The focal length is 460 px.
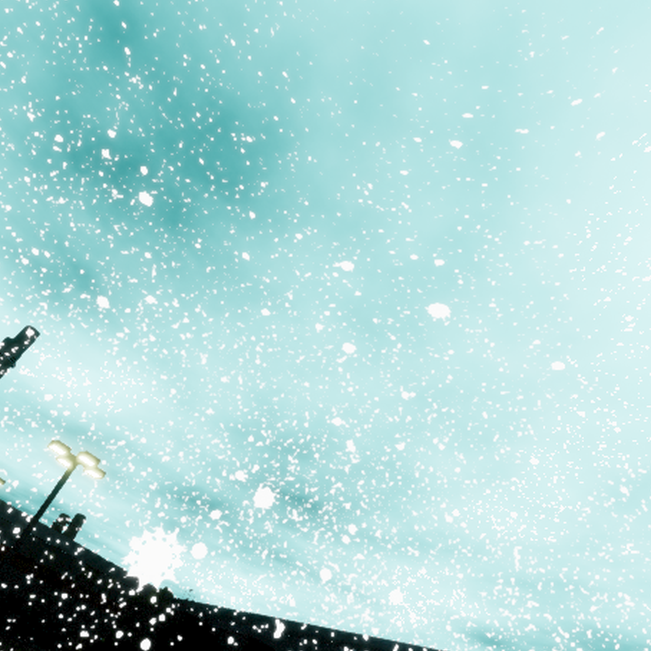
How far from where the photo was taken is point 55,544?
34.6 metres

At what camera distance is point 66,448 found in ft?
56.4

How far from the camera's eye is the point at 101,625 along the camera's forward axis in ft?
118

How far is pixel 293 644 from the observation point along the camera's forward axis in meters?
32.1

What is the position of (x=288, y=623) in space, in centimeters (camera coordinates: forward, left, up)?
(3331, 291, -2316)

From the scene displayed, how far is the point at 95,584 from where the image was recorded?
1432 inches

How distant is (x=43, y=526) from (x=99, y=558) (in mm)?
5712

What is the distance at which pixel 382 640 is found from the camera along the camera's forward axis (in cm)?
2897

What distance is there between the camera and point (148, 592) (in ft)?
130

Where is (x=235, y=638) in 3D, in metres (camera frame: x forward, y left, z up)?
(25.40, 5.38, -18.74)

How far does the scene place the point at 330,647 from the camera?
30.5 meters

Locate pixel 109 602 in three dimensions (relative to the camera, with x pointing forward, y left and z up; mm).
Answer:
(36899, 18799, -24254)

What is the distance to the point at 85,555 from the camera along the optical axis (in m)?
36.2

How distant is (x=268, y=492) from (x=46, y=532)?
40.9 m
